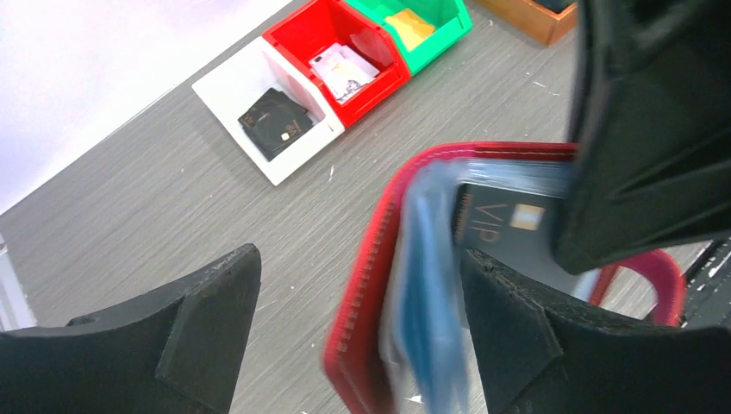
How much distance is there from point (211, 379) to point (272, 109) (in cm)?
49.9

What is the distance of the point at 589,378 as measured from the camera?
64 mm

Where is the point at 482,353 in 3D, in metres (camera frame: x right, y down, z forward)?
(0.038, 0.047, 0.121)

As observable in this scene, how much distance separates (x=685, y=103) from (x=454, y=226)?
72 mm

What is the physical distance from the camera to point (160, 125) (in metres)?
0.596

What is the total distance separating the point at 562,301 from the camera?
0.088 meters

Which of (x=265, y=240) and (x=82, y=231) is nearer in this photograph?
(x=265, y=240)

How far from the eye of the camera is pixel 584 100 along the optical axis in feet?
0.371

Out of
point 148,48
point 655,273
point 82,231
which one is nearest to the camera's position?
point 655,273

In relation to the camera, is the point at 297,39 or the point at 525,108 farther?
the point at 297,39

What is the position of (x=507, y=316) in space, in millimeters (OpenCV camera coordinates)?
(38, 29, 100)

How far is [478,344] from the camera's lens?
12.6 centimetres

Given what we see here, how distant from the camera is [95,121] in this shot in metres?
0.594

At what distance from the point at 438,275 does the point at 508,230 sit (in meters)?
0.035

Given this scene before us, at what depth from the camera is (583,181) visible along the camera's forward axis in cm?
10.9

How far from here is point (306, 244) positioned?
18.65 inches

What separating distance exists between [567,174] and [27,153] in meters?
0.730

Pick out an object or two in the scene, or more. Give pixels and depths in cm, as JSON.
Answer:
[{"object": "pale card", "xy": [340, 69], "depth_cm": 56.4}, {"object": "black card", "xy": [276, 125], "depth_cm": 53.6}]
